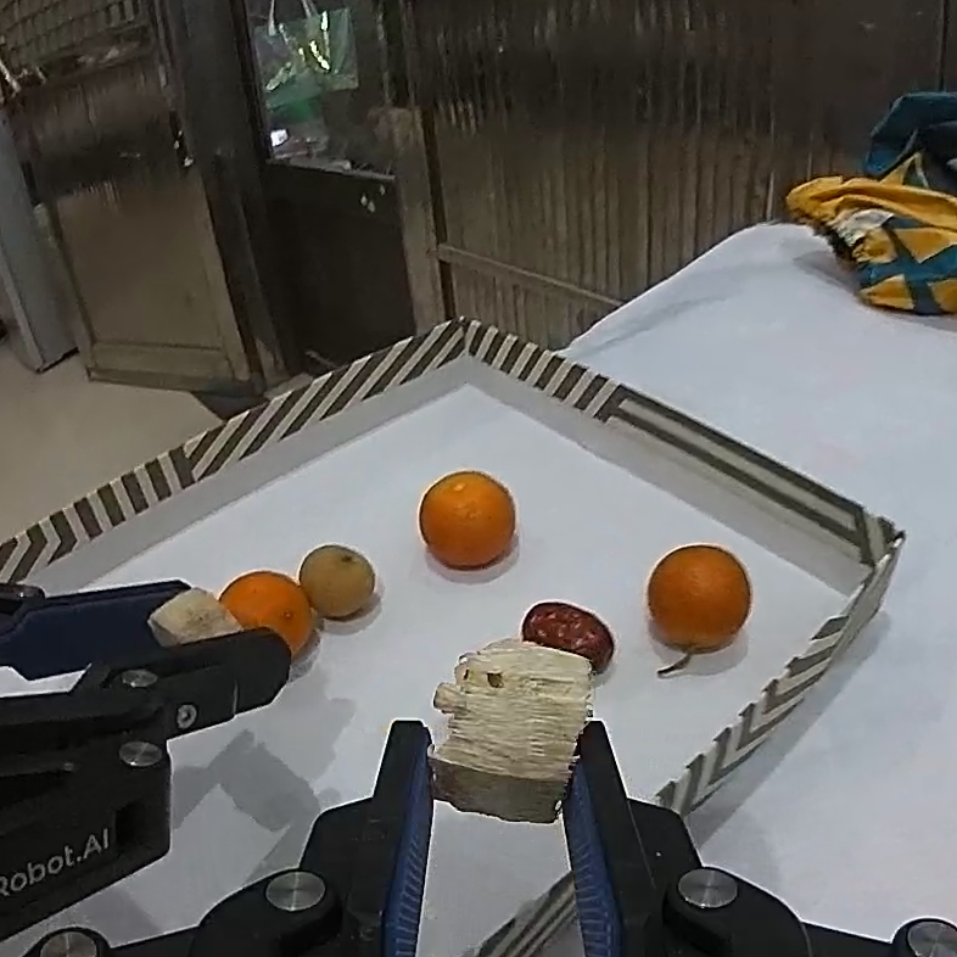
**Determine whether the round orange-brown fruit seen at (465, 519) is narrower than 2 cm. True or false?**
false

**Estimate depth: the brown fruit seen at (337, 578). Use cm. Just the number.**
24.1

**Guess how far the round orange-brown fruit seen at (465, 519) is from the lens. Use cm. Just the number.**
25.3

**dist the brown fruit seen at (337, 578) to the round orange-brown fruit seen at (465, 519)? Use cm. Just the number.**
4.7

